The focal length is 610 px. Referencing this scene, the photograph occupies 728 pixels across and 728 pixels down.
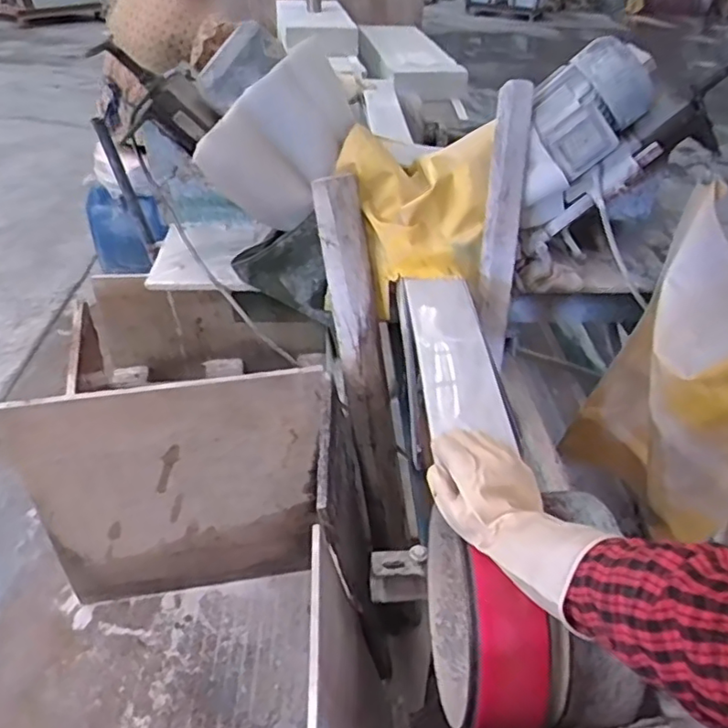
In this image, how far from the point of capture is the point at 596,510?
69.4 cm

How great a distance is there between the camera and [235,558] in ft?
4.535

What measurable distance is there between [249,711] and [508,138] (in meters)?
1.188

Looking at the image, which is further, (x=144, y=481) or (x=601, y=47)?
(x=144, y=481)

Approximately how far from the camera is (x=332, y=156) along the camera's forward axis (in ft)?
3.469

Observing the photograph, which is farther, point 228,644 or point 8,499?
point 8,499

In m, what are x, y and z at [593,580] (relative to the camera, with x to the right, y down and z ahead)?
(0.179, 0.169, 0.474)

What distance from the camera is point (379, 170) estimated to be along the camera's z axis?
105.1 centimetres

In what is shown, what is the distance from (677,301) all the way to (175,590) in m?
1.195

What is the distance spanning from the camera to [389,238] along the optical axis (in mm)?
1048

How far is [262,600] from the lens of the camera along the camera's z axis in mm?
1375

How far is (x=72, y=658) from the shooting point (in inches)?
49.34

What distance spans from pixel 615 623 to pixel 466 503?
0.621ft

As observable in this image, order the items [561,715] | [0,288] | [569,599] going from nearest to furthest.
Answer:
1. [569,599]
2. [561,715]
3. [0,288]

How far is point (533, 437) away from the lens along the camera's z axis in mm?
1132

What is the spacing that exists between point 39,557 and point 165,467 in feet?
1.783

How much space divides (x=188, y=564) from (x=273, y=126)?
0.943m

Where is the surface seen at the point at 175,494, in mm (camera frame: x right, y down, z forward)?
(-373, 258, 1198)

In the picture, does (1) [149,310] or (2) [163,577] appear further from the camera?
(1) [149,310]

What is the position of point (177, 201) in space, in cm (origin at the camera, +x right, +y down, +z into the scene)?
(-39.2, -34.1, 127.5)

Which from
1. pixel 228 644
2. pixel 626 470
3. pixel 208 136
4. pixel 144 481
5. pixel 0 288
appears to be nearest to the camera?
pixel 208 136

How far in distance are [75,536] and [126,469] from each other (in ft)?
0.684

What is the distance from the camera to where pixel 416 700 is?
1.252 metres
